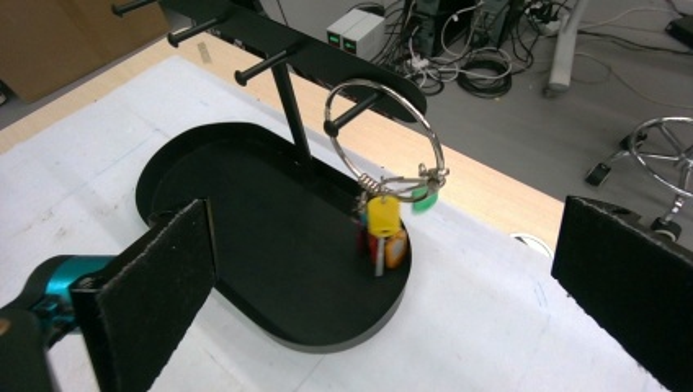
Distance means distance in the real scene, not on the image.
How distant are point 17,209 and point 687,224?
1461 mm

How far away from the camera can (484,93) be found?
137.7 cm

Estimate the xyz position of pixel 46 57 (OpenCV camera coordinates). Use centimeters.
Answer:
(-128.4, -59.0, 151.2)

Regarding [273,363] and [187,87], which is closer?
[273,363]

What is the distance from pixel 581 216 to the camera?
0.273 ft

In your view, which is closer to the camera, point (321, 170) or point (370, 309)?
point (370, 309)

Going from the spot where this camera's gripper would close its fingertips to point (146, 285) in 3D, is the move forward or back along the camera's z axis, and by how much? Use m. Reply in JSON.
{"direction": "back", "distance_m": 0.050}

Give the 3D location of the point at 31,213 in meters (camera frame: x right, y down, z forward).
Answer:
(-0.343, 0.019, 0.384)

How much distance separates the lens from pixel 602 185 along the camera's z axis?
3.584ft

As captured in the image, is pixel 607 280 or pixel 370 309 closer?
pixel 607 280

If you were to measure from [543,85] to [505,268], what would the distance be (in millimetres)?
1343

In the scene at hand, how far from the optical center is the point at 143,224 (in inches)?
14.37

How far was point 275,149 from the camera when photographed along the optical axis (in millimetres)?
400

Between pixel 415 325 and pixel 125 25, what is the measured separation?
2006 millimetres

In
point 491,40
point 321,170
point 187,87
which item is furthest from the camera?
point 491,40

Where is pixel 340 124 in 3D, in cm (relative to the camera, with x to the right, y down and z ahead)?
(-0.3, -3.5, 17.6)

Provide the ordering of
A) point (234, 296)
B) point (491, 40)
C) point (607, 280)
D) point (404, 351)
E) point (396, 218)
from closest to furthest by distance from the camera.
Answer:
point (607, 280) → point (396, 218) → point (404, 351) → point (234, 296) → point (491, 40)

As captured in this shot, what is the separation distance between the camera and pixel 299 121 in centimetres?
30.0

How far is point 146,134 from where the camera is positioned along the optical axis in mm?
445

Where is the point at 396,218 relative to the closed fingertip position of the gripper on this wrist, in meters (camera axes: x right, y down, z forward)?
(0.027, 0.010, 0.142)

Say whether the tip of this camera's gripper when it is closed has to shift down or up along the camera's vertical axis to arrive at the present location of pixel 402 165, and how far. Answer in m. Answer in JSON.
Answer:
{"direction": "up", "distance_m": 0.041}

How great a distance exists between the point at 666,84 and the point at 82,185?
6.038 ft

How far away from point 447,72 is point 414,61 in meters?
0.144

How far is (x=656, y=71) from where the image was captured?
54.85 inches

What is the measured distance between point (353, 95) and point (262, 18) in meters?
0.073

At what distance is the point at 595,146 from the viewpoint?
119.9 centimetres

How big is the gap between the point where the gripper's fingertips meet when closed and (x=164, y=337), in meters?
0.066
